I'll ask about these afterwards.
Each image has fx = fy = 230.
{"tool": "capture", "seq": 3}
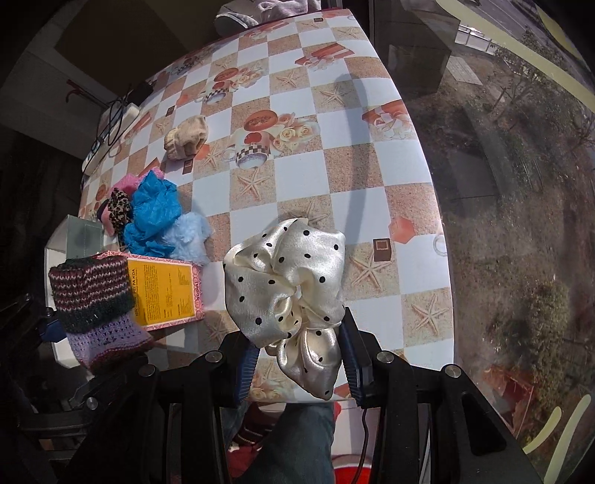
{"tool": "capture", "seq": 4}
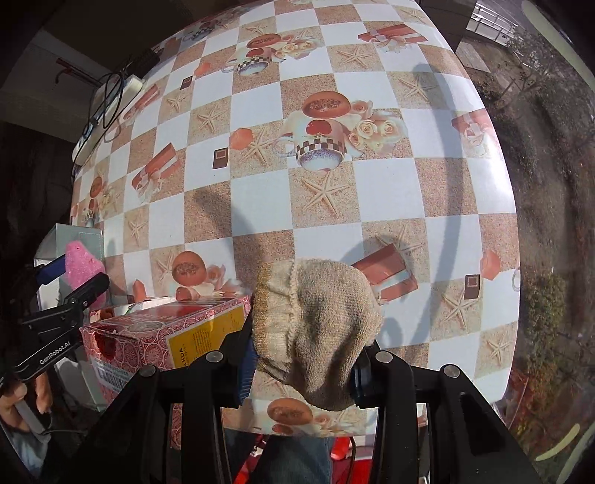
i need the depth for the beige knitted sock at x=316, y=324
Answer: Around 84 millimetres.
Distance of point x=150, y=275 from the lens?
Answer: Estimated at 258 millimetres.
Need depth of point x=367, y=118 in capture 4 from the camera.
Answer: That's 207 millimetres.
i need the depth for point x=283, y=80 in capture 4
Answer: Point x=283, y=80 in capture 4 sits about 223 millimetres away.
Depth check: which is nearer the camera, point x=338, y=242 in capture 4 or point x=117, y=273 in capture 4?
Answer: It's point x=338, y=242 in capture 4.
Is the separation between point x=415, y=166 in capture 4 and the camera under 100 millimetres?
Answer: No.
